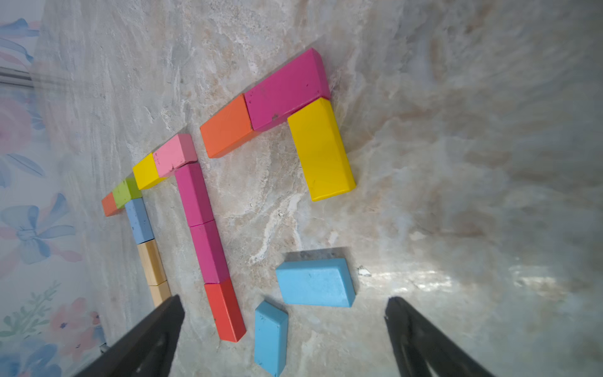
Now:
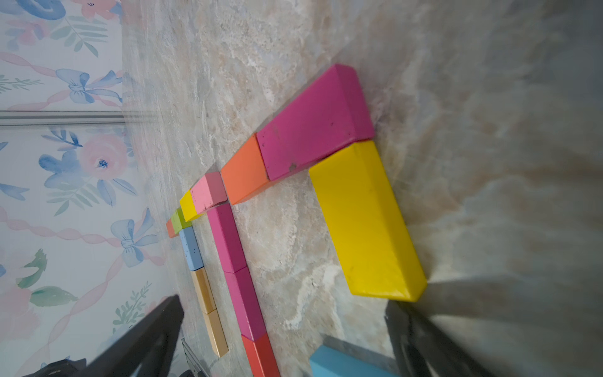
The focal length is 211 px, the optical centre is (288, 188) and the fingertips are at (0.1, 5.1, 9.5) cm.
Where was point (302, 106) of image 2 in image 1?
[286, 73]
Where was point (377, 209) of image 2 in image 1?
[332, 138]
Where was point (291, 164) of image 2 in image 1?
[274, 115]
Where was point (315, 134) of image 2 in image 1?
[294, 93]
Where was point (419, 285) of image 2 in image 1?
[352, 184]
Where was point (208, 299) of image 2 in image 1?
[158, 271]
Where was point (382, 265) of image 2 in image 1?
[333, 174]
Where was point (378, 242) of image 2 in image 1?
[332, 160]
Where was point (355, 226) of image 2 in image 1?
[318, 152]
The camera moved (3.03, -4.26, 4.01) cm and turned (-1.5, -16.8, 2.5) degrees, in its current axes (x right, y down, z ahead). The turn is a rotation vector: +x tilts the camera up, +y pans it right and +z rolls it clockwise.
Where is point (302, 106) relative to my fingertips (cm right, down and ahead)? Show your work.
Same point in image 1: (286, 73)
Lens distortion: small, but non-square pixels can throw off triangulation
Estimated depth: about 9.6 cm
Right of the camera: about 0.6 cm
Down from the camera: about -3.5 cm
From the fingertips = (right, down, depth) - fingertips = (0.6, -3.5, 9.6) - (0.1, 5.1, 9.5) = (0.5, -8.6, 0.1) cm
Would the fingertips close on that exact spot? no
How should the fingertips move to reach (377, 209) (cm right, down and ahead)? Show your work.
Same point in image 1: (332, 138)
Lens distortion: small, but non-square pixels can throw off triangulation
Estimated depth: about 8.0 cm
Right of the camera = (x - centre x) * depth / focal length = (377 - 288) * 8.0 / 211 = 3.4 cm
Down from the camera = (y - centre y) * depth / focal length = (209 - 188) * 8.0 / 211 = 0.8 cm
From the fingertips = (right, down, depth) - fingertips = (3.4, 0.8, 8.0) - (0.1, 5.1, 9.5) = (3.3, -4.3, -1.5) cm
Would the fingertips close on that exact spot? no
